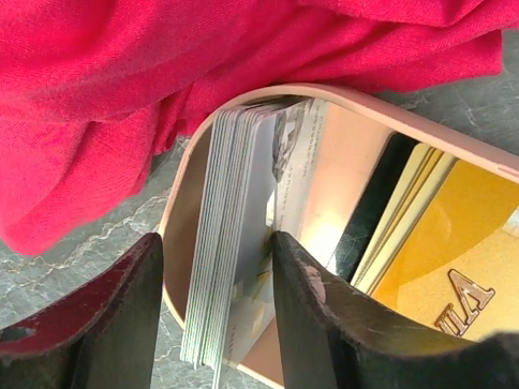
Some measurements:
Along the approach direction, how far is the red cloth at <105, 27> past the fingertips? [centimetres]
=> 1.1 centimetres.
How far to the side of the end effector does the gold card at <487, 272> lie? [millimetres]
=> 88 millimetres right.
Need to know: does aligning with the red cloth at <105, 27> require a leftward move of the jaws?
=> Yes.
